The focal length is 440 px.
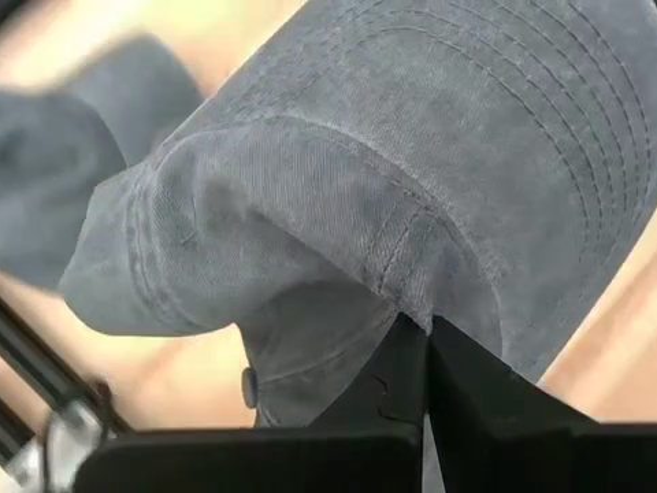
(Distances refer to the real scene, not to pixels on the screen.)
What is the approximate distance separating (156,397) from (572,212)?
1.162ft

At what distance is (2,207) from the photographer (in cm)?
34.5

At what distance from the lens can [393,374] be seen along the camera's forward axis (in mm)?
72

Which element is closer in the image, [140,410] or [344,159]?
[344,159]

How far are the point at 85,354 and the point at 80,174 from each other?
0.15 m

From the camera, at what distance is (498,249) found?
0.10m

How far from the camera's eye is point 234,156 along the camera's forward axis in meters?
0.11

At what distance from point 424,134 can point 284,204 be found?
0.116 ft

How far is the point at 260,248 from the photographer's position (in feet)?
0.36

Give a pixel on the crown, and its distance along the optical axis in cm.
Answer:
(327, 195), 9.7 cm

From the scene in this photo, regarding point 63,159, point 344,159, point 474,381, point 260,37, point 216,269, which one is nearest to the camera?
point 474,381

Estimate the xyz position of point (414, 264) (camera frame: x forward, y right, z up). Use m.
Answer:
(0.090, 0.018, -0.004)

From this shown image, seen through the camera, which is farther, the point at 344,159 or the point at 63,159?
the point at 63,159

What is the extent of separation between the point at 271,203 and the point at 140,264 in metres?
0.05

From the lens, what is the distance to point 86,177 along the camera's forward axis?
33.5 cm

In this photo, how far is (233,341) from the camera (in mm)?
368

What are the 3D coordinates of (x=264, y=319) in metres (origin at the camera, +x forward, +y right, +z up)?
(0.123, -0.017, -0.020)

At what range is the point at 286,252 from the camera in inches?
4.20
